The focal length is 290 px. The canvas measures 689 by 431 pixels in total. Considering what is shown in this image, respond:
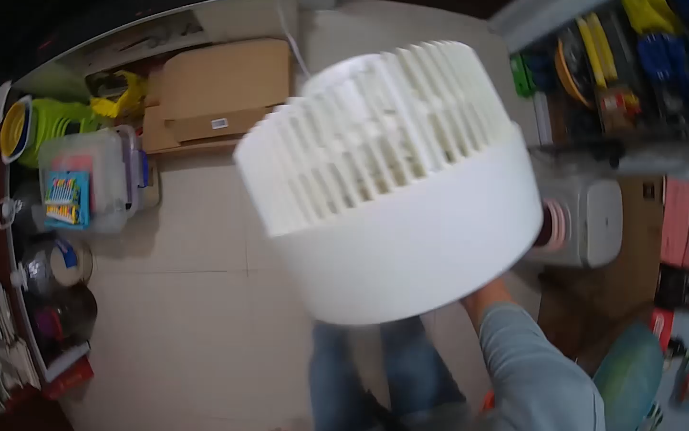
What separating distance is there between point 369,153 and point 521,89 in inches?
55.34

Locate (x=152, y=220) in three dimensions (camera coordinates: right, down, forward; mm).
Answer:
(-792, 16, 1024)

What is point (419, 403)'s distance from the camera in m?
0.443

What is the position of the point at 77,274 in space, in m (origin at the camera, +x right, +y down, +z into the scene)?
(-1.160, 0.247, 0.854)

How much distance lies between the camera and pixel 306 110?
0.494ft

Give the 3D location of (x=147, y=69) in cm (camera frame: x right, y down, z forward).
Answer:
(-70.7, -53.5, 78.8)

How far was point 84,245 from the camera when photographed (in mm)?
875

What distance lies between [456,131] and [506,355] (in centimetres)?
21.1

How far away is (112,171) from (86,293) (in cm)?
69.2

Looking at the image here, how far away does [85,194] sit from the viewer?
633mm

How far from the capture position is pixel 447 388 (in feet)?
1.558

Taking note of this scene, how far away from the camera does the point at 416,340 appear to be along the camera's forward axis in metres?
0.661

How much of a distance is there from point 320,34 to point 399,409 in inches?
50.12

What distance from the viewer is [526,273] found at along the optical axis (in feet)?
4.654

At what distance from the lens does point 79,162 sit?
62.2 cm

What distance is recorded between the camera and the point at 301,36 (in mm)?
1016
